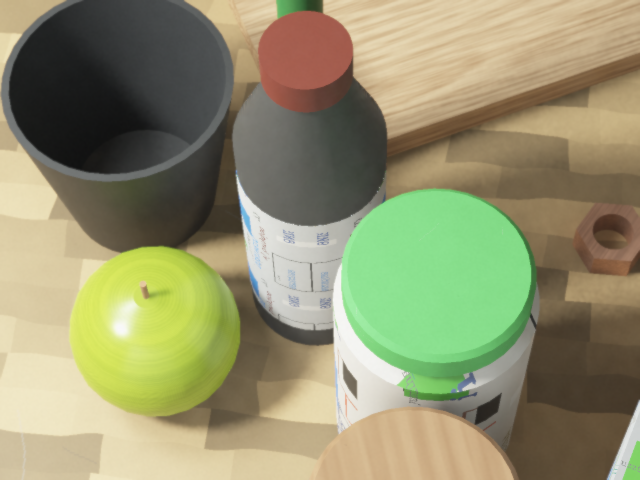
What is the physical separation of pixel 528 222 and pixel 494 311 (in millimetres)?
168

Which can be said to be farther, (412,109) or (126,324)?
(412,109)

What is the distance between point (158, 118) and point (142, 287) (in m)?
0.123

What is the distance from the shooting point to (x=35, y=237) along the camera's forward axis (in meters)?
0.654

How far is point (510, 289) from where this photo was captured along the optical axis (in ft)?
1.619

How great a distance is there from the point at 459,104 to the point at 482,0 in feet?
0.182

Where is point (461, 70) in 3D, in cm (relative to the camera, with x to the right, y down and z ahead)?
(6.0, -7.2, 67.2)

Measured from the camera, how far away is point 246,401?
617 mm

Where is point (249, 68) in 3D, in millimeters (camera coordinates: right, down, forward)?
(-31, -75, 692)

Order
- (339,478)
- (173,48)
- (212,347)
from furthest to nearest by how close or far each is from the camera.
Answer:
(173,48) > (212,347) > (339,478)

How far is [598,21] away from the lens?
68.2cm

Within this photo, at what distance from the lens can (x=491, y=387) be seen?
50.6cm

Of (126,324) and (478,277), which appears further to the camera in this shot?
(126,324)

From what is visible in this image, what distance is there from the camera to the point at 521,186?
660 millimetres

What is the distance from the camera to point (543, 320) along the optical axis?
0.631m

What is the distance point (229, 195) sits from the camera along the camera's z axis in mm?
661
